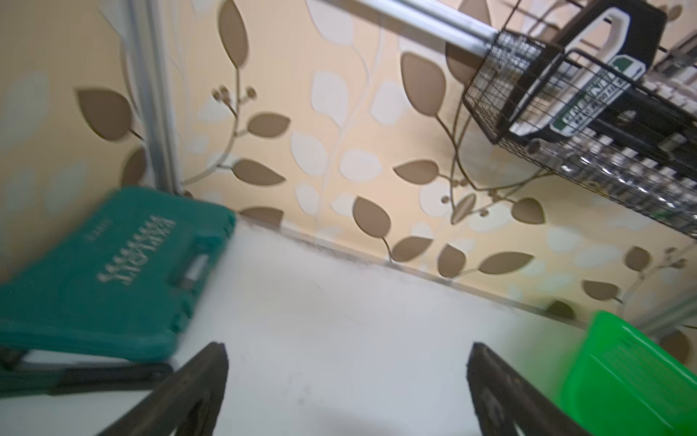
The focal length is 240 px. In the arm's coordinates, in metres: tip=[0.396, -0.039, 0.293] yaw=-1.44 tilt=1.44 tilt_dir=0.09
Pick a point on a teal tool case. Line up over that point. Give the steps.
Teal tool case: pixel (114, 263)
Going straight down, the gripper lands: below the picture
Error right in the picture ≈ -0.258 m
Error up in the picture ≈ 0.181 m
Picture right, in the arm's axes = (cos(yaw), sin(yaw)) = (cos(-1.44), sin(-1.44)) = (0.130, -0.991)
Picture up, in the arm's axes = (-sin(yaw), cos(yaw)) = (0.991, 0.130)
Move = error right × picture right + error up × picture up = -0.258 × (0.130, -0.991) + 0.181 × (0.991, 0.130) = (0.146, 0.279) m
Goal = tip + move = (0.396, -0.039) + (0.146, 0.279) = (0.542, 0.240) m
Length of the move = √(0.146² + 0.279²) = 0.315 m
Lined up to begin with (within 0.02 m)? 0.315 ≥ 0.02, so no
